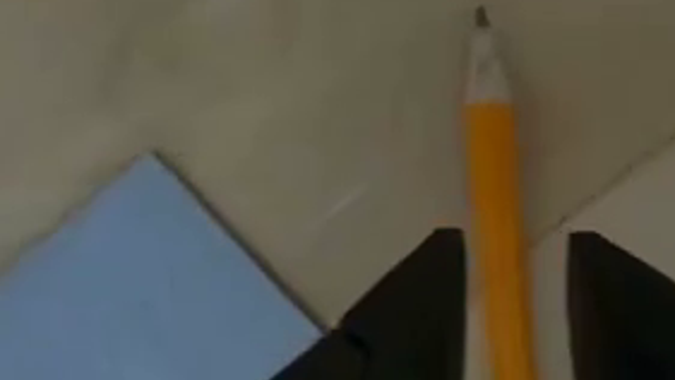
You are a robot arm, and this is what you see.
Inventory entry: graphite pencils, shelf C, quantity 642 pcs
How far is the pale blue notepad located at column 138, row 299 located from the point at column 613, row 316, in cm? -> 8.5 cm.
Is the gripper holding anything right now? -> Its dark jaws are on either side of a yellow pencil, but it isn't clear that they're gripping it.
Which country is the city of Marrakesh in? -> Marrakesh is in Morocco.
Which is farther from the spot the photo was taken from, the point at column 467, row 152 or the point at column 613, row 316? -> The point at column 467, row 152.
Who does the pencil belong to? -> Can't tell from the photo.
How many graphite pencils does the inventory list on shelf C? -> 642 pcs
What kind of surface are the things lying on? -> A plain beige or greyish surface with a seam
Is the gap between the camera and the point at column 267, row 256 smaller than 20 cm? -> Yes.
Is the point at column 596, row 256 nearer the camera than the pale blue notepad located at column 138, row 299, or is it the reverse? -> The point at column 596, row 256.
